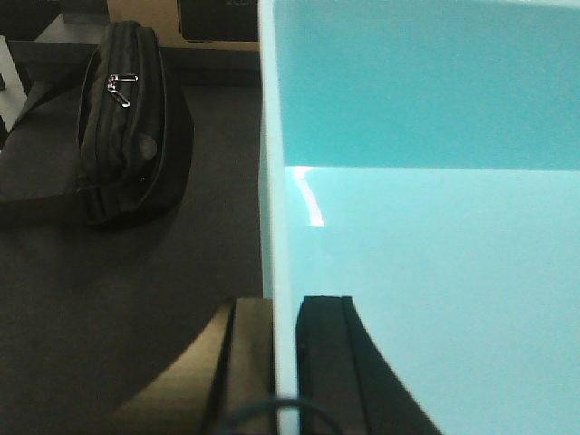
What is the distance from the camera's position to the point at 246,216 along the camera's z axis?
0.653m

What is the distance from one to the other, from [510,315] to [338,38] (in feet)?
0.498

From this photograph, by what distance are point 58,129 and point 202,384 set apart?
2.463ft

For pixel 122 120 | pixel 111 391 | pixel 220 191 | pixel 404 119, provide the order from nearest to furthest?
pixel 404 119 < pixel 111 391 < pixel 122 120 < pixel 220 191

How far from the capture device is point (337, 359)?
82 mm

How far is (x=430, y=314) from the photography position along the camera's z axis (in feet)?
0.689

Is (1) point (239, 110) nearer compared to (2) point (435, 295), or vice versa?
(2) point (435, 295)

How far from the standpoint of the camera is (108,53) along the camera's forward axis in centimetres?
65.2

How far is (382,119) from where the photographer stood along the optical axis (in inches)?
8.94

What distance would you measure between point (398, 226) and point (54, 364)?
1.394ft

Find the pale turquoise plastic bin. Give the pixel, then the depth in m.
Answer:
(435, 271), 0.220 m

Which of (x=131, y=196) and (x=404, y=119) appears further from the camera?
(x=131, y=196)

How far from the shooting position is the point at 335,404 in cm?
7.2

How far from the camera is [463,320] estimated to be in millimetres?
210

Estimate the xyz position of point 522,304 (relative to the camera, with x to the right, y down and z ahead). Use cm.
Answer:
(11.7, 5.1, 21.7)

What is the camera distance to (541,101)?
0.742ft

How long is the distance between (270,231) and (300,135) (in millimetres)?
129

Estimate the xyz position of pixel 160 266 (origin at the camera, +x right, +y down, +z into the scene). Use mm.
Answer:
(-153, 89, 585)
